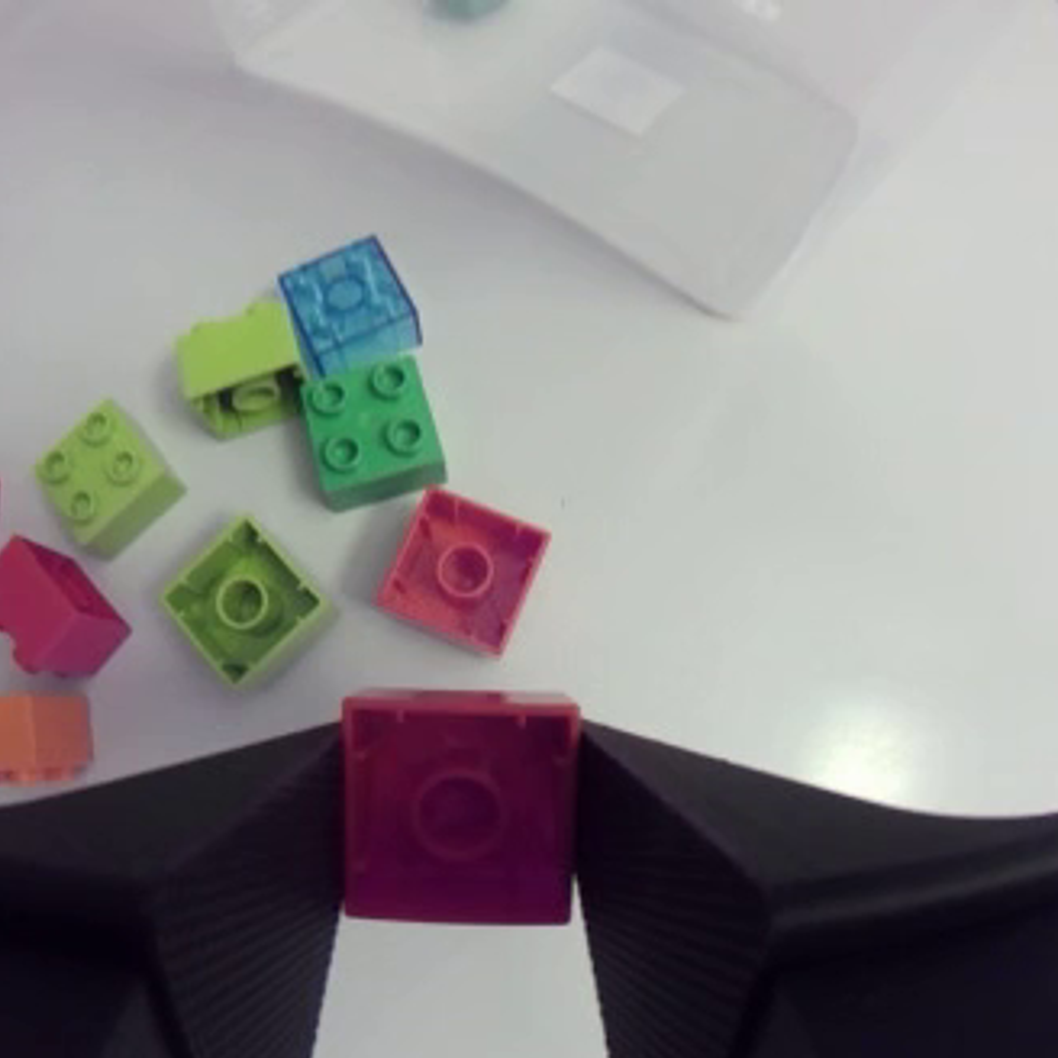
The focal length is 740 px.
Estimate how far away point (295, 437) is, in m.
0.20
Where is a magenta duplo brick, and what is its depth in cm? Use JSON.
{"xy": [459, 804], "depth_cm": 9.2}
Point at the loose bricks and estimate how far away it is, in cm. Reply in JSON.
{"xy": [249, 604], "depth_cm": 17.8}
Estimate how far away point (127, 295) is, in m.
0.22
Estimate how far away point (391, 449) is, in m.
0.18
